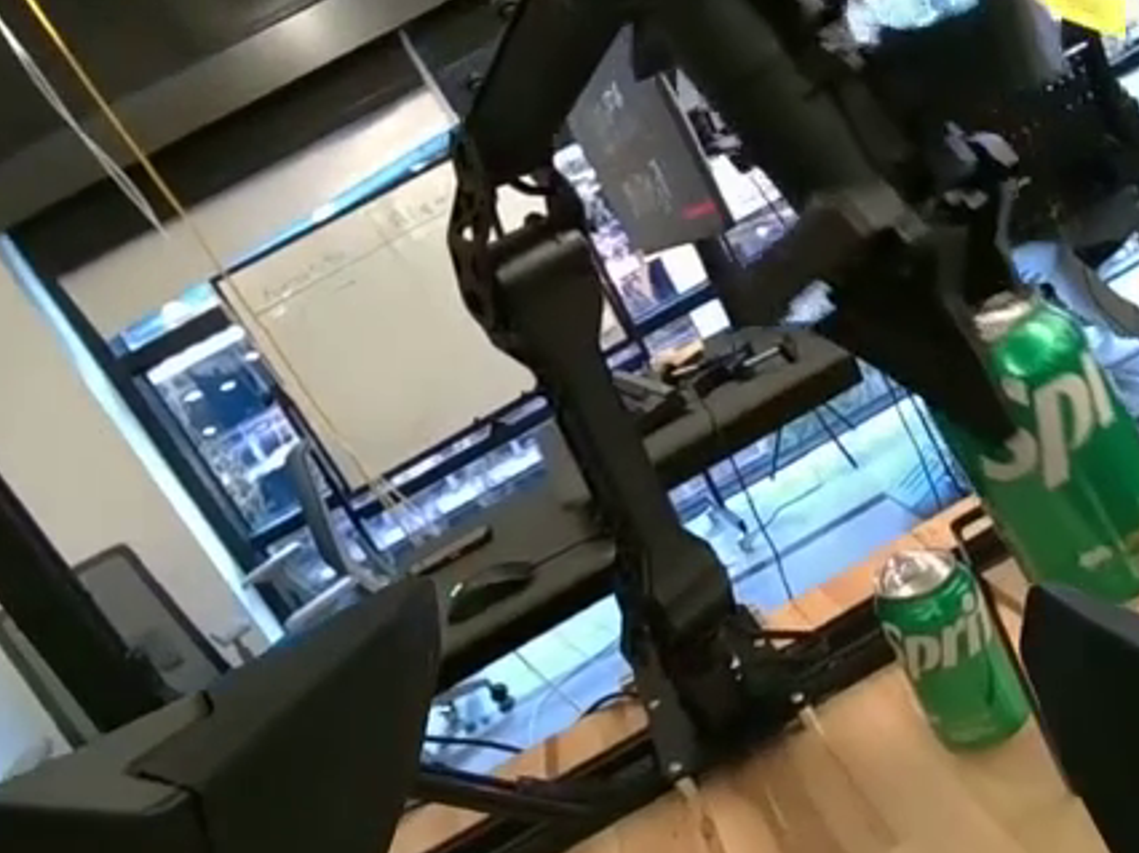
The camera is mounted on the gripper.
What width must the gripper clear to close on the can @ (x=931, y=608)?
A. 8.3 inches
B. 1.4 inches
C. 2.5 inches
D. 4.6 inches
C
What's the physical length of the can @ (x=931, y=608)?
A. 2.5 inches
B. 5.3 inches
B
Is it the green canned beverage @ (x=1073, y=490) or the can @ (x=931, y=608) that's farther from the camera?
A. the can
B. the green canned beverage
A
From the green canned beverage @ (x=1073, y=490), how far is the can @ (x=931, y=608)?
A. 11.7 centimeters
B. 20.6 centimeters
B
